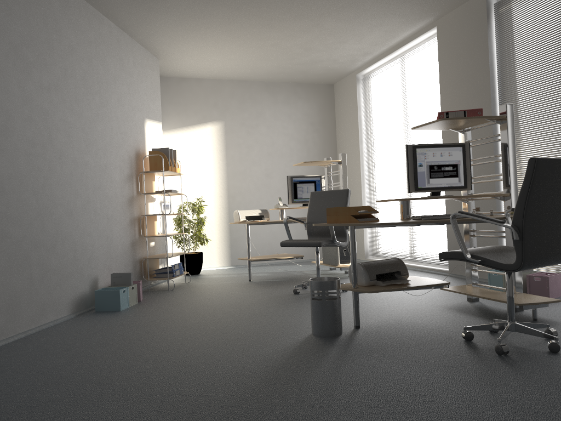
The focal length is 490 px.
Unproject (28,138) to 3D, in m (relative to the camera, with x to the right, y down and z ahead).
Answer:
(-1.97, -0.56, 3.80)

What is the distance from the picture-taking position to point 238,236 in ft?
25.4

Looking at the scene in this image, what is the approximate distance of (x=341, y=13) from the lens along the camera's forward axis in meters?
5.37

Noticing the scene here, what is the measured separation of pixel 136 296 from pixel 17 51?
7.88 feet

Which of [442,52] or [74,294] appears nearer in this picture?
[74,294]

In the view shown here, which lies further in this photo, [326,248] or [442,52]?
[326,248]

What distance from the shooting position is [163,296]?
514 cm

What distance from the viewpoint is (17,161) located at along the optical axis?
3.67 meters

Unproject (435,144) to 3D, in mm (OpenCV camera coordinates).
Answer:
(1211, -510, 3787)

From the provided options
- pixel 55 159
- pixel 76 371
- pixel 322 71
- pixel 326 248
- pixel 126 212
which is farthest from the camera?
pixel 322 71

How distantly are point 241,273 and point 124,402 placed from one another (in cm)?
469

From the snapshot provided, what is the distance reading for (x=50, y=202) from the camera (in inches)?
159

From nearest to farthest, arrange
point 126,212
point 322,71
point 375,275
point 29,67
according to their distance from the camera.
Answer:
point 375,275
point 29,67
point 126,212
point 322,71

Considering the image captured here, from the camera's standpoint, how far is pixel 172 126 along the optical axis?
7444 millimetres

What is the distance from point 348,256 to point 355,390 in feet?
12.6

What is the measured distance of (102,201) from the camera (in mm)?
4908

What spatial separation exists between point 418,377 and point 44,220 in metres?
3.13

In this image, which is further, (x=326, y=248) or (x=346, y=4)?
(x=326, y=248)

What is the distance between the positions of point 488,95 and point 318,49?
8.01 feet

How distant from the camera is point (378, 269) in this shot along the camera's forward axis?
3.47 m

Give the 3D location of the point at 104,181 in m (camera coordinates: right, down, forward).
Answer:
(-1.80, -0.30, 4.97)

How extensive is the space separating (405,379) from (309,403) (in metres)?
0.53

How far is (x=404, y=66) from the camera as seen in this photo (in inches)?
256
